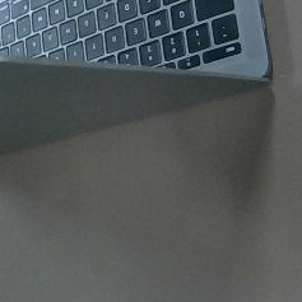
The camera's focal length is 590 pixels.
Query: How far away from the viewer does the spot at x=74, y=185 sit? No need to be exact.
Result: Approximately 17 inches.
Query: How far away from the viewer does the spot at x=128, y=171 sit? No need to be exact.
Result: Approximately 16 inches.
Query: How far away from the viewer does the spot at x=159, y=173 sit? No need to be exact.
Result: Approximately 16 inches.
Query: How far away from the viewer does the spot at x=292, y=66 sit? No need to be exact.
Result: Approximately 13 inches.
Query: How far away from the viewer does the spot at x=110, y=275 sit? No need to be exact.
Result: Approximately 16 inches.
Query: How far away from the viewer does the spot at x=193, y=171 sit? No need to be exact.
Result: Approximately 15 inches.
